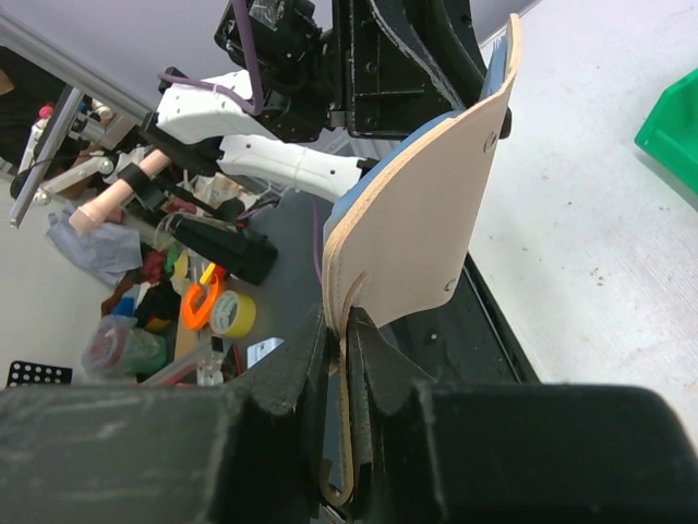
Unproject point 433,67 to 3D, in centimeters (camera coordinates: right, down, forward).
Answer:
(4.3, -9.7, 21.4)

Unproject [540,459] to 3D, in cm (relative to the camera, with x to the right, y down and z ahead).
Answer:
(1.4, 1.4, 3.0)

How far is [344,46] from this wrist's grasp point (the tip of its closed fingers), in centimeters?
18.0

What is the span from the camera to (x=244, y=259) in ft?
2.736

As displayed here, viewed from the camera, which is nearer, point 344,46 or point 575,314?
point 344,46

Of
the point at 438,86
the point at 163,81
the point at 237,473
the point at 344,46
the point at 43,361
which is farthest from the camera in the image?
the point at 43,361

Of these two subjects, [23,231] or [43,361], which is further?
[23,231]

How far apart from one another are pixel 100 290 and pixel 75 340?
0.369 meters

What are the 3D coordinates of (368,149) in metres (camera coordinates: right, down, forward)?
(0.040, -0.211, 0.815)

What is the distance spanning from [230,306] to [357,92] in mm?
657

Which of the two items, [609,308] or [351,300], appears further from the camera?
[609,308]

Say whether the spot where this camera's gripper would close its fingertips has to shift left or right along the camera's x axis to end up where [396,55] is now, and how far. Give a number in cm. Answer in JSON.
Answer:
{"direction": "right", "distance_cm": 3.0}

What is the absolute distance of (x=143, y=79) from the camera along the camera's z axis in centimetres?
67.4

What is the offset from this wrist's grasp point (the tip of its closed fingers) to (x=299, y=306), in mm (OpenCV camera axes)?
(-83, 64, 628)

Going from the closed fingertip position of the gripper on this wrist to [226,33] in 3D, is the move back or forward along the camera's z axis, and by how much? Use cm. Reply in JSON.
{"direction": "forward", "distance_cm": 15.1}

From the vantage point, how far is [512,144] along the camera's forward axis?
63.0cm

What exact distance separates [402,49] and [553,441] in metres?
0.226

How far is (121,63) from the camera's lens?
648 mm

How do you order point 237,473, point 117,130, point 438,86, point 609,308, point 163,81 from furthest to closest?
point 117,130
point 163,81
point 609,308
point 438,86
point 237,473

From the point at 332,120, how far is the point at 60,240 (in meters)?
2.748

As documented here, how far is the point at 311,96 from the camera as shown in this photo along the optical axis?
0.353 m

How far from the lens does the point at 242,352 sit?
0.828 meters

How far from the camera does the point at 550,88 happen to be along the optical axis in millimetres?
623

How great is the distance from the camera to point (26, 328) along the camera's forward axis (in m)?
2.138

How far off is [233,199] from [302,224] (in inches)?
9.42

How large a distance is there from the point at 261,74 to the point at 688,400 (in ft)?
1.627

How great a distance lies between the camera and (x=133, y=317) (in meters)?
2.417
